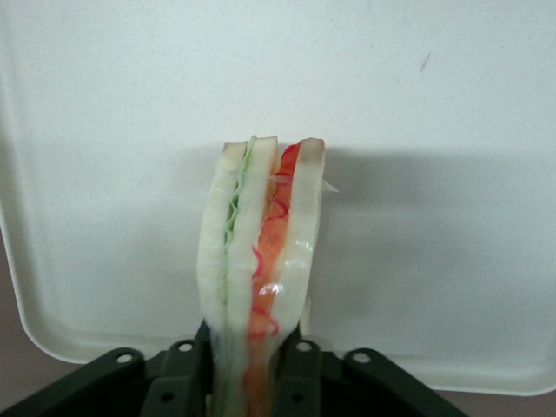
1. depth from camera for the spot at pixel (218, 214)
Approx. 5.1 inches
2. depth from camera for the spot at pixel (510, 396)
Approx. 9.2 inches
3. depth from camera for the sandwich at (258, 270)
Approx. 4.8 inches
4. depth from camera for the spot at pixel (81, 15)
Approx. 6.9 inches
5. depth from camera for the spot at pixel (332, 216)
Approx. 8.0 inches
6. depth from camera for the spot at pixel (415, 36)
Approx. 6.7 inches
